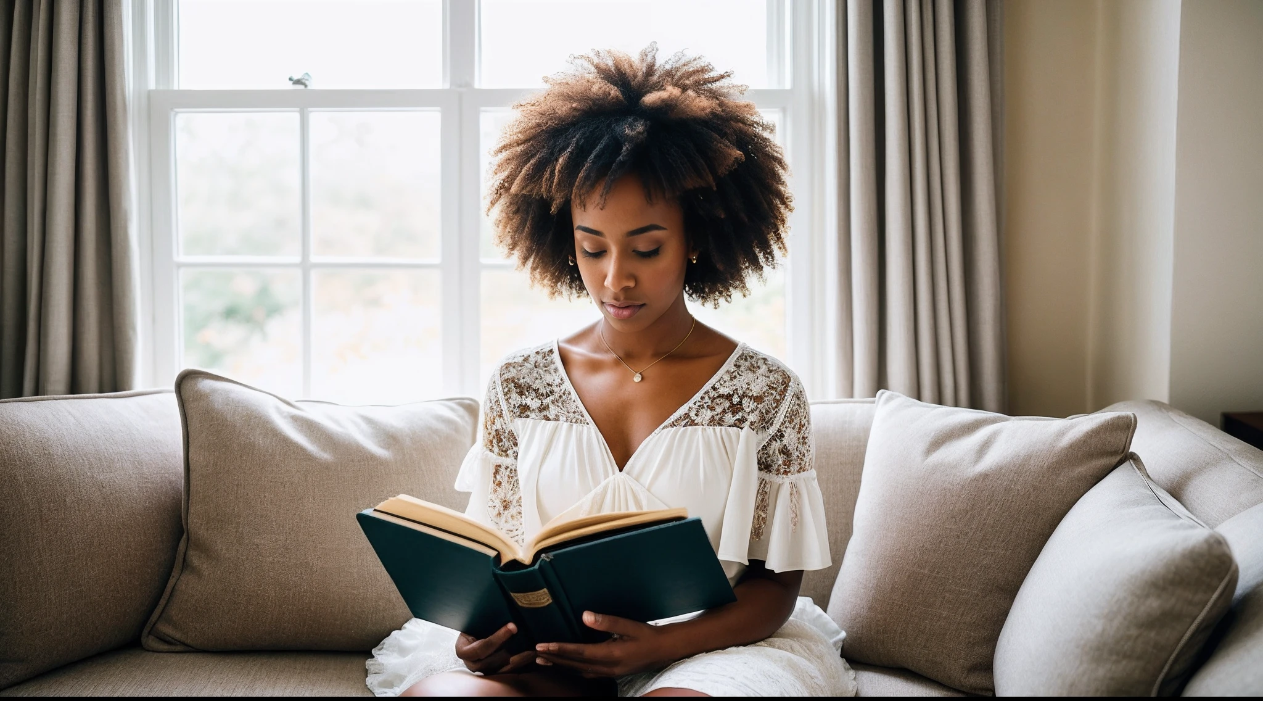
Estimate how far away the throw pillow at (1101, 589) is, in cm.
102.0
